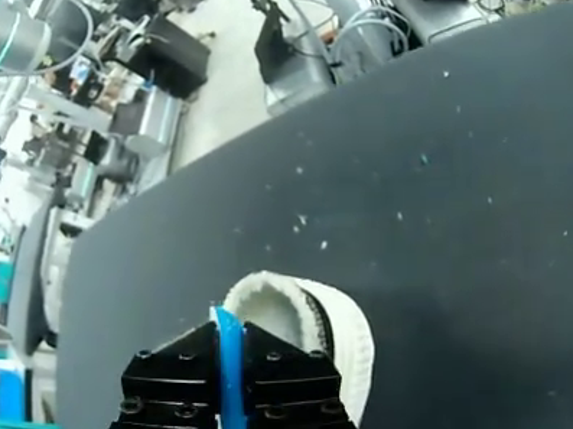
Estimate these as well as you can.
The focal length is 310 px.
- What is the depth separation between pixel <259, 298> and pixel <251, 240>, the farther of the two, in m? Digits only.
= 0.083
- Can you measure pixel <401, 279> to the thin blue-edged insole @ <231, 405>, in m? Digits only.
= 0.107
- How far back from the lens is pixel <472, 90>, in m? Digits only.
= 0.154
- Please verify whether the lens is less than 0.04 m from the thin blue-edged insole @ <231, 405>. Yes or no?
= no
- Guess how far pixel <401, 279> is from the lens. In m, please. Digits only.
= 0.152
